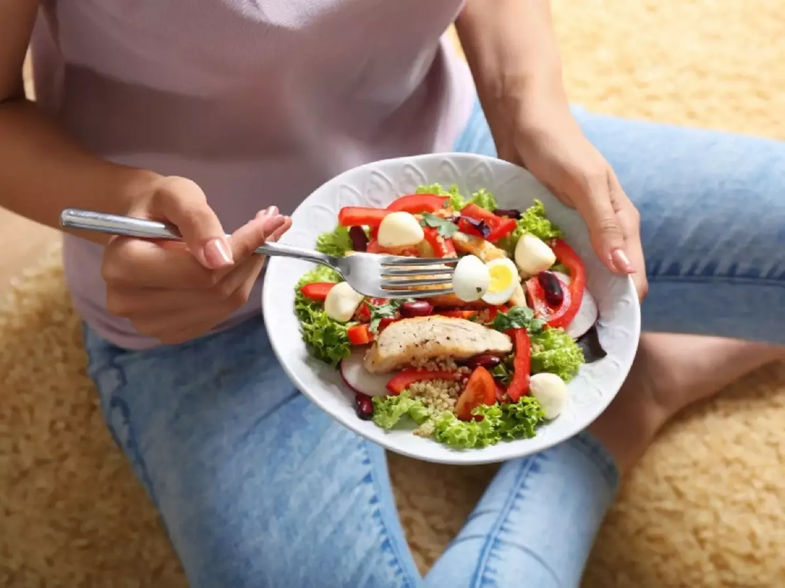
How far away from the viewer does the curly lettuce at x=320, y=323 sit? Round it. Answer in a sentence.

It's roughly 62 cm from the lens.

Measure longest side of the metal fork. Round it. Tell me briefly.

21 cm, roughly.

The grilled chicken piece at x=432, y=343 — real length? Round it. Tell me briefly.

Maybe 7 cm.

